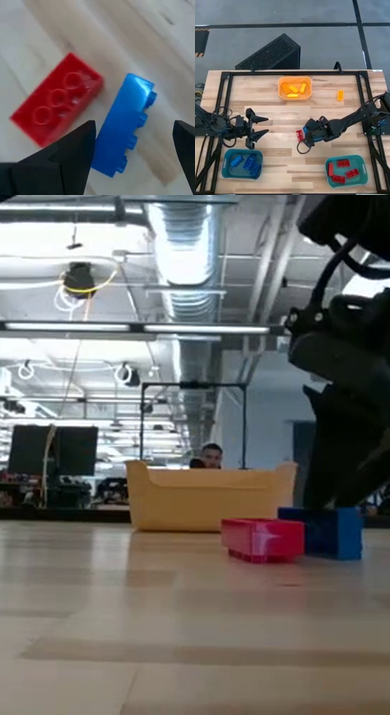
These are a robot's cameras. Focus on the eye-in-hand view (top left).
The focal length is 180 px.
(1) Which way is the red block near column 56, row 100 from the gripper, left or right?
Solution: Left.
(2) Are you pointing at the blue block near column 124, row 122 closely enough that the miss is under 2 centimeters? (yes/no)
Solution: Yes.
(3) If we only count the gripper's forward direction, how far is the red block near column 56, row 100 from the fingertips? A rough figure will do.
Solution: 2 centimeters.
